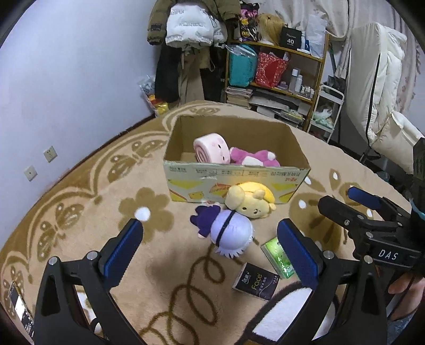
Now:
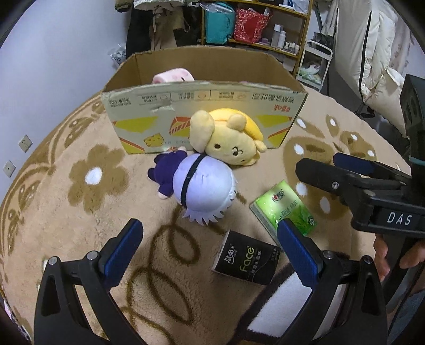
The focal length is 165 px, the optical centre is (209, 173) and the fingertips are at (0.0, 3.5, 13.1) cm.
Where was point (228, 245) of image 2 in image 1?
[245, 272]
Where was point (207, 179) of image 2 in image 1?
[236, 229]
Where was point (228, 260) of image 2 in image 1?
[244, 281]
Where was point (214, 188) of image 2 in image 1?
[239, 235]
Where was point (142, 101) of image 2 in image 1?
[195, 171]
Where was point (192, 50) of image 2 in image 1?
[226, 119]
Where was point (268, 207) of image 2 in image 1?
[273, 249]
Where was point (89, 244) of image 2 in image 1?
[140, 266]
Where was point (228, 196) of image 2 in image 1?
[247, 240]
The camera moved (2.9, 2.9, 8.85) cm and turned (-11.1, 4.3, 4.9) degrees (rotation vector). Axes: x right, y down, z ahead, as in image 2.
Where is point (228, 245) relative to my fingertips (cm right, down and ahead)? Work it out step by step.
Match in image 1: (245, 272)
Lens distortion: too large to triangulate
Depth by eye ≈ 15.2 cm
Right of the camera ≈ 1.9 cm
Down from the camera ≈ 7.2 cm
From the fingertips = (right, down, depth) − fingertips = (1.9, 7.2, 15.2) − (0.0, 3.5, 13.1) = (1.9, 3.7, 2.1) cm
Is that point where the fingertips would close? no
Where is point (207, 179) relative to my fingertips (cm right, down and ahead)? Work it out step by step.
Match in image 1: (236, 229)
Lens distortion: small
Without the rotation = (236, 229) rotated by (11.1, -4.3, -4.9) degrees = (226, 193)
Disparity in x = 226 − 207 = 19 px
Pixels from centre = 226 − 209 = 17 px
Depth = (focal length × move right − pixels from centre × move ahead) / disparity = (165 × 2.9 − 17 × 8.85) / 19 = (478.5 − 150.45) / 19 = 328.05 / 19 = 17.3 cm
Right of the camera = (x − centre x) × depth / focal length = (207 − 209) × 17.3 / 165 = -0.2 cm
Down from the camera = (y − centre y) × depth / focal length = (179 − 173) × 17.3 / 165 = 0.6 cm
From the fingertips = (right, down, depth) − fingertips = (-0.2, 0.6, 17.3) − (0.0, 3.5, 13.1) = (-0.2, -2.9, 4.2) cm
Is that point where the fingertips would close? no
